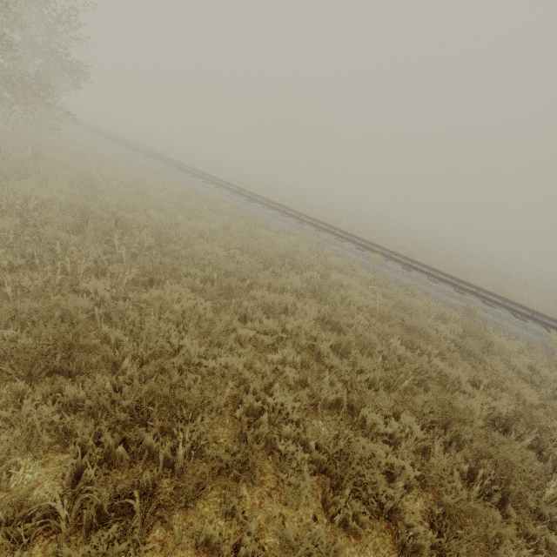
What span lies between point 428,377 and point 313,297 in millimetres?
3500

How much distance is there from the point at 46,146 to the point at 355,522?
17028 mm

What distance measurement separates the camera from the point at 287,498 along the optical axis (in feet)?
9.77

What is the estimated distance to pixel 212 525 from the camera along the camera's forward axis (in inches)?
95.7

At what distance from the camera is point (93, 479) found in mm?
2471

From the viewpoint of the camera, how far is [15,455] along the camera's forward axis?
2.58 meters

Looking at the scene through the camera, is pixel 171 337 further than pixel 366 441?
Yes

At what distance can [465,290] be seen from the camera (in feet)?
37.6

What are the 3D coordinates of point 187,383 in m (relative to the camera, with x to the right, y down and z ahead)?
(-1.21, 1.39, 3.70)

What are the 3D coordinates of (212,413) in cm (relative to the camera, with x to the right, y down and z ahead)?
(-74, 152, 314)

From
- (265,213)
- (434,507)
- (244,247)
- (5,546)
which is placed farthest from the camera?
(265,213)

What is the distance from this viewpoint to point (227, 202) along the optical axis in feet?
46.0

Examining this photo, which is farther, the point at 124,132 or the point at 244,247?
the point at 124,132

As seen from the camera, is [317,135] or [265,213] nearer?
[265,213]

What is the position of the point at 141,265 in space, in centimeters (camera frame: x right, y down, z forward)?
(-279, -27, 567)

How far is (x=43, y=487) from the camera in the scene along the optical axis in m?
2.51

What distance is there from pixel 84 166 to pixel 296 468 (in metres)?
14.9

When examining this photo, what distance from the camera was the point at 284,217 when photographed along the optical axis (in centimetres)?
1416

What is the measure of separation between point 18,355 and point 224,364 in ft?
7.27

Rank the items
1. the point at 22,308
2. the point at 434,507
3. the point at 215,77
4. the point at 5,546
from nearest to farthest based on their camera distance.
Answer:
the point at 5,546 → the point at 434,507 → the point at 22,308 → the point at 215,77

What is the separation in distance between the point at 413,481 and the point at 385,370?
2478 mm

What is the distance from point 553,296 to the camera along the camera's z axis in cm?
1962
